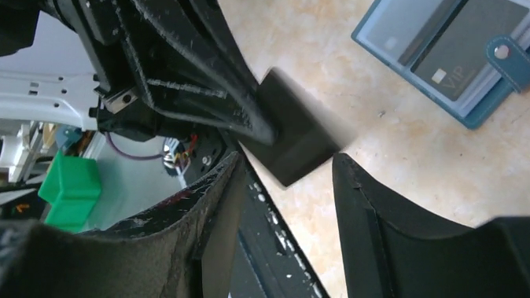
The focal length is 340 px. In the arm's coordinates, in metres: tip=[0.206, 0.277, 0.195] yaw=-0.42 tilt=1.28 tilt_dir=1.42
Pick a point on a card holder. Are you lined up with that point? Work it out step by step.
Card holder: at (464, 36)
Spot straight below the gripper: (438, 188)
Gap right in the picture ≈ 0.043 m
Gap up in the picture ≈ 0.118 m
Picture right, in the arm's axes = (cos(yaw), sin(yaw)) = (cos(-0.42), sin(-0.42)) = (0.913, -0.408)
Picture up, in the arm's axes = (-sin(yaw), cos(yaw)) = (0.408, 0.913)
Move = gap right × picture right + gap up × picture up = 0.043 × (0.913, -0.408) + 0.118 × (0.408, 0.913) = (0.087, 0.090) m
Target = tip + move = (0.206, 0.277) + (0.087, 0.090) = (0.293, 0.367) m
Length of the move = √(0.087² + 0.090²) = 0.125 m
Lined up (within 0.02 m)? 0.125 ≥ 0.02, so no
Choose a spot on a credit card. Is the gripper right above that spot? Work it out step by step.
Credit card: at (487, 16)
Spot straight below the gripper: (438, 188)
Gap right in the picture ≈ 0.062 m
Gap up in the picture ≈ 0.127 m
Picture right, in the arm's axes = (cos(yaw), sin(yaw)) = (cos(-0.42), sin(-0.42)) = (0.913, -0.408)
Picture up, in the arm's axes = (-sin(yaw), cos(yaw)) = (0.408, 0.913)
Move = gap right × picture right + gap up × picture up = 0.062 × (0.913, -0.408) + 0.127 × (0.408, 0.913) = (0.108, 0.091) m
Target = tip + move = (0.206, 0.277) + (0.108, 0.091) = (0.314, 0.368) m
Length of the move = √(0.108² + 0.091²) = 0.141 m
Lined up (within 0.02 m)? 0.141 ≥ 0.02, so no
